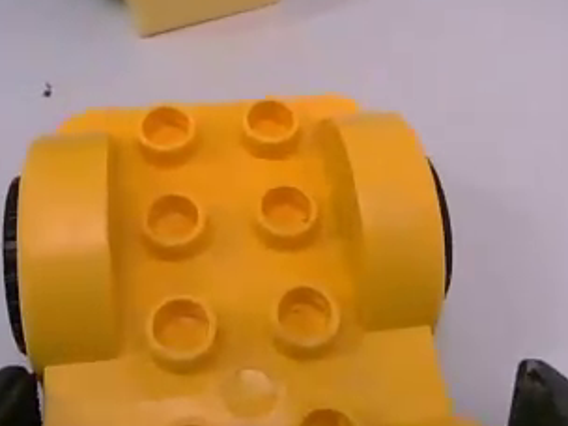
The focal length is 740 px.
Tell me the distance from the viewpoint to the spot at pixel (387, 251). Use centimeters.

The camera is 9.5 cm from the spot at pixel (387, 251).

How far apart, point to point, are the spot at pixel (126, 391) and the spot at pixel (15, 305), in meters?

Roughly 0.018 m.

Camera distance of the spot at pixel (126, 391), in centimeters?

That's 9.0 cm.

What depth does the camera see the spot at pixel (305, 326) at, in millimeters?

Approximately 97 mm.

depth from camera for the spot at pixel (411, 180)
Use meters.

Maybe 0.098 m.

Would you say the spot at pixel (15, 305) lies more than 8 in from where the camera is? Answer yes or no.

no

